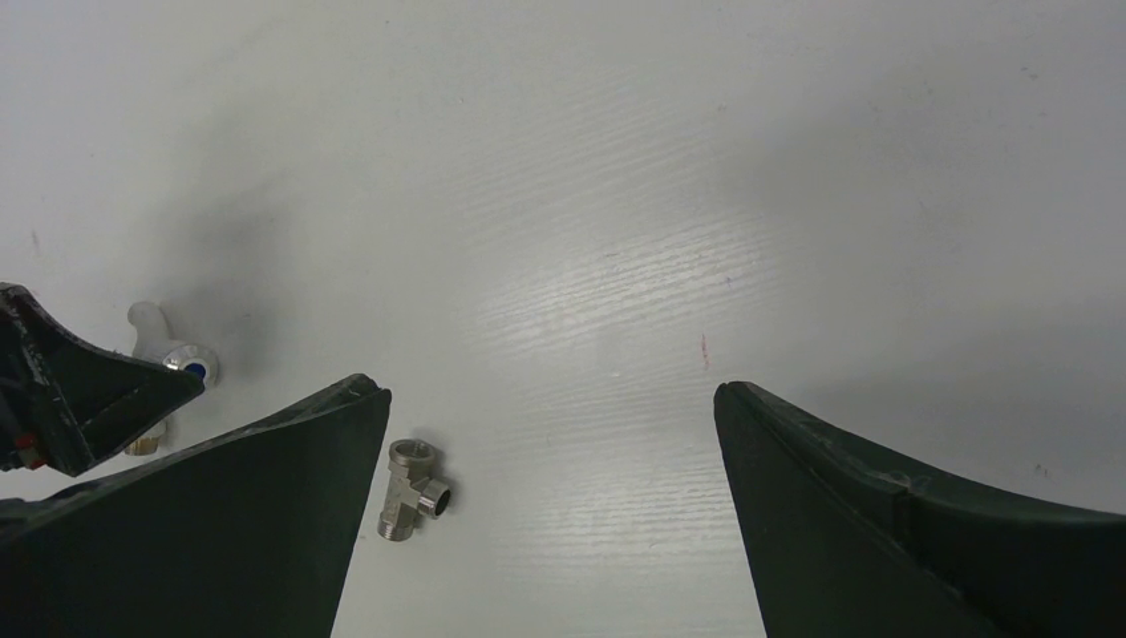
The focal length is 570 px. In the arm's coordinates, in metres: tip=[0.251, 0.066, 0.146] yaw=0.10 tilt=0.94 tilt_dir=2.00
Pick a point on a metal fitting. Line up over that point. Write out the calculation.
Metal fitting: at (416, 492)
Going straight down, the gripper lands at: (669, 355)
Error right in the image: about -0.136 m
Error up in the image: about -0.079 m
Image right, in the arm's axes = (cos(yaw), sin(yaw)) = (cos(0.10), sin(0.10)) = (0.995, 0.100)
Image up, in the arm's axes = (-sin(yaw), cos(yaw)) = (-0.100, 0.995)
Move = error right * image right + error up * image up = -0.136 * (0.995, 0.100) + (-0.079) * (-0.100, 0.995) = (-0.127, -0.092) m
Target = tip + move = (0.251, 0.066) + (-0.127, -0.092) = (0.124, -0.026) m
Distance to move = sqrt((-0.127)^2 + (-0.092)^2) = 0.157 m
Lined up already (within 0.02 m)? 0.157 >= 0.02, so no
